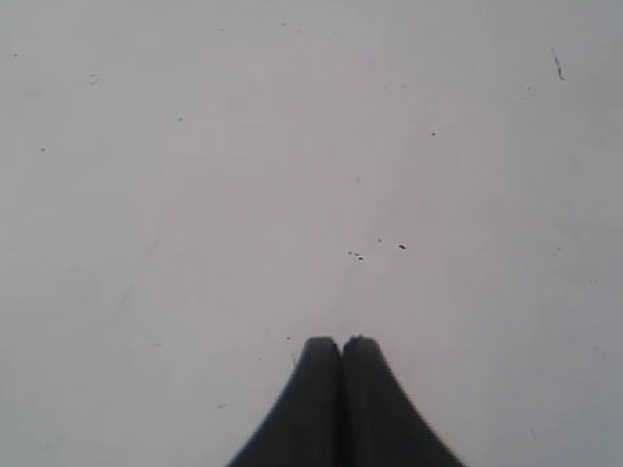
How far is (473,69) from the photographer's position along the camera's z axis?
456mm

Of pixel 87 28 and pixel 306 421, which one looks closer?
pixel 306 421

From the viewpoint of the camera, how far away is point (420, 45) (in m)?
0.485

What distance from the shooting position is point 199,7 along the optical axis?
1.816 feet

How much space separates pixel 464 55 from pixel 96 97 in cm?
26.3

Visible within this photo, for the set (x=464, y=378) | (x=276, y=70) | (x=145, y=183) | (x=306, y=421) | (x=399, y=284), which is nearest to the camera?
(x=306, y=421)

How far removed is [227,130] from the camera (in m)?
0.421

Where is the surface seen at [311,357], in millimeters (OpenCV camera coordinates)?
(0, 20, 107)

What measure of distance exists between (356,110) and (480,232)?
0.133 meters

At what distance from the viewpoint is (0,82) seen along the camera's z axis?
0.478m

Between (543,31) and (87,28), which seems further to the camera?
(87,28)

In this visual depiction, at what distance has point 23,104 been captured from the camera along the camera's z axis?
0.457 metres

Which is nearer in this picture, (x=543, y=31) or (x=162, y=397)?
(x=162, y=397)

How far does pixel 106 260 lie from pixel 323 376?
26.5 centimetres

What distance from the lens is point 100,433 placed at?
27.2 centimetres

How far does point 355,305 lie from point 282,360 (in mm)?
44

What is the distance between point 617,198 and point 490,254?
85mm

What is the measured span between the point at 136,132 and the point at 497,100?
9.34 inches

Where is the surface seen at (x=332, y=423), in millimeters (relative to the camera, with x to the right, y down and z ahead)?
(3, 25, 88)

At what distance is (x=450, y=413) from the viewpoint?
26.7 cm

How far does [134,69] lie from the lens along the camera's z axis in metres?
0.484

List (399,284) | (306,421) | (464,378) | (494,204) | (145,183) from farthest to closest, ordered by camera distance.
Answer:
(145,183) > (494,204) > (399,284) > (464,378) > (306,421)

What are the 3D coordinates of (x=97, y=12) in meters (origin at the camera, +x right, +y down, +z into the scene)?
(-0.180, -0.187, 0.556)
